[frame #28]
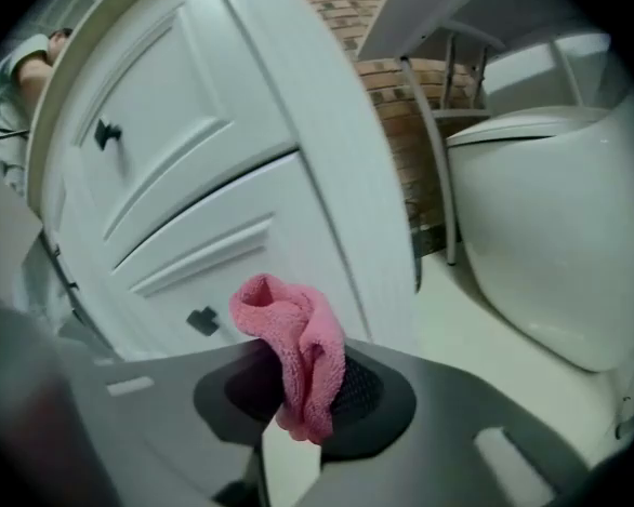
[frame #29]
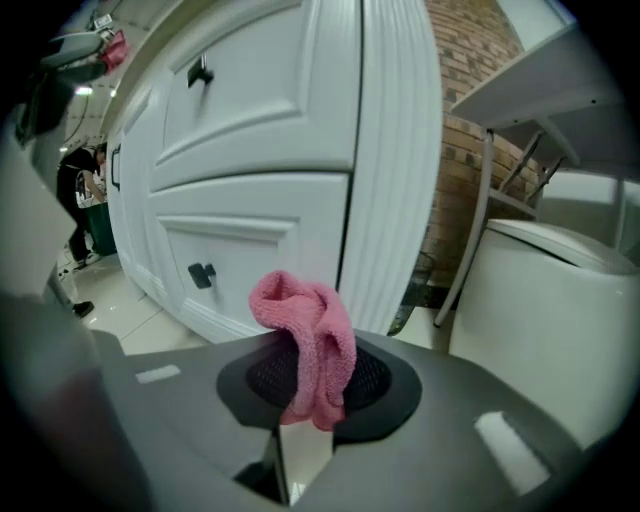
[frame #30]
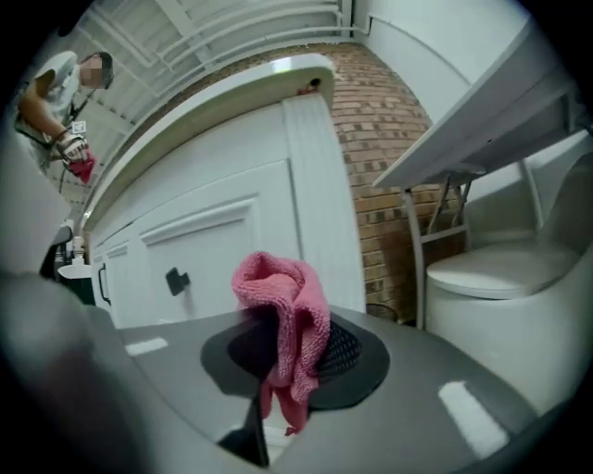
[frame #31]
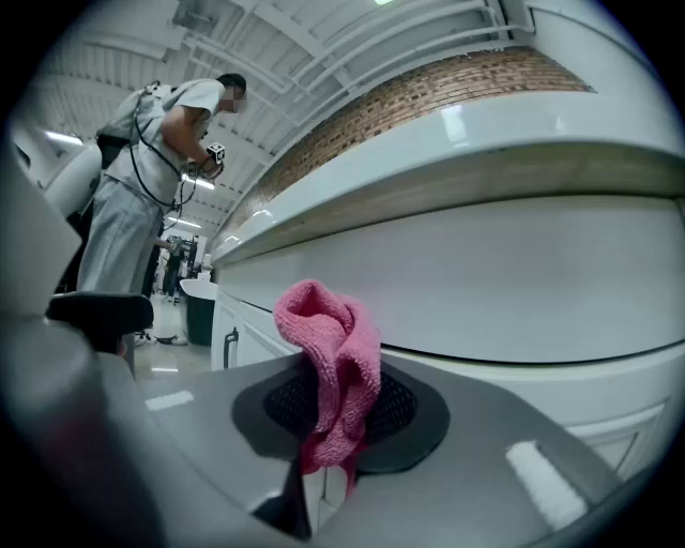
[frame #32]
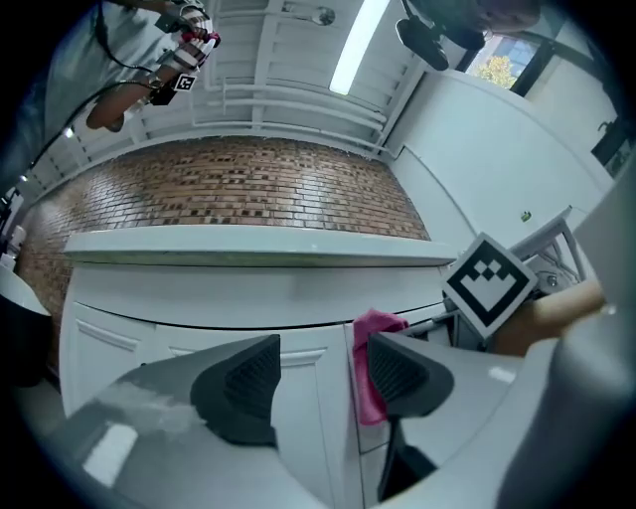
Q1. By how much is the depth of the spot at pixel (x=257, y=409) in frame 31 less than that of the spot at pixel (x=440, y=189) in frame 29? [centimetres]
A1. 40.2 centimetres

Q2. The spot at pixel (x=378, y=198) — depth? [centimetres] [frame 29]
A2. 8.5 centimetres

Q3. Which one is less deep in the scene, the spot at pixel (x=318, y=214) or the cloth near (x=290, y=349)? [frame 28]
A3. The cloth near (x=290, y=349)

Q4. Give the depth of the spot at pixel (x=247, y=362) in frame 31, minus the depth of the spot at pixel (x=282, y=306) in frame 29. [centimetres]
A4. 14.3 centimetres

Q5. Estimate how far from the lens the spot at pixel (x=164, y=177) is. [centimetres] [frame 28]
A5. 8.7 centimetres

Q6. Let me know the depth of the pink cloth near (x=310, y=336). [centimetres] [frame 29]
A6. 7.7 centimetres

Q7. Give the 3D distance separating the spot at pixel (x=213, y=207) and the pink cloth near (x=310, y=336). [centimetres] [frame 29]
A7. 13.1 centimetres

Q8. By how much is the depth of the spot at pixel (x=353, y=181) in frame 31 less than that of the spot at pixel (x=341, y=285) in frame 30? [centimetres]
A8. 3.4 centimetres

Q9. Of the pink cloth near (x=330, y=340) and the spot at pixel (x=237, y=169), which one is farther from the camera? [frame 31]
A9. The spot at pixel (x=237, y=169)

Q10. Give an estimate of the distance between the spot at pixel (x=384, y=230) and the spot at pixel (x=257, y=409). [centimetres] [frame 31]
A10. 11.2 centimetres

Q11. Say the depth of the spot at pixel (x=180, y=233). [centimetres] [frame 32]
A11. 16.3 centimetres

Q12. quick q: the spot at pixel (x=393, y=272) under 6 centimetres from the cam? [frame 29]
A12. Nope

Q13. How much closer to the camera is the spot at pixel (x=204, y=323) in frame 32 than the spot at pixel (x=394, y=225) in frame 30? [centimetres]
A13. 39.9 centimetres

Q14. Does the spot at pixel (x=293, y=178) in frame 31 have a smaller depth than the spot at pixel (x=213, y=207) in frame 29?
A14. Nope

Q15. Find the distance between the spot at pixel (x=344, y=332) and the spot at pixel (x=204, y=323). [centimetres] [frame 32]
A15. 20.2 centimetres

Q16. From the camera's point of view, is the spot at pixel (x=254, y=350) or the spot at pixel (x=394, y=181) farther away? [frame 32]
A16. The spot at pixel (x=394, y=181)

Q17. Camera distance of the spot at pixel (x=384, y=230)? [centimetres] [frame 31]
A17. 10.2 centimetres

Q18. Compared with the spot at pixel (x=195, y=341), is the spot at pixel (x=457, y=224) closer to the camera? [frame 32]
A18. Nope

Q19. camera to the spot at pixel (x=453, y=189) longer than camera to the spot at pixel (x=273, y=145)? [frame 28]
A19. Yep

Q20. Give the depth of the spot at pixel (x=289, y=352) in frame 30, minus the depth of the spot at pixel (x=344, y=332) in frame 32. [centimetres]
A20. -13.0 centimetres

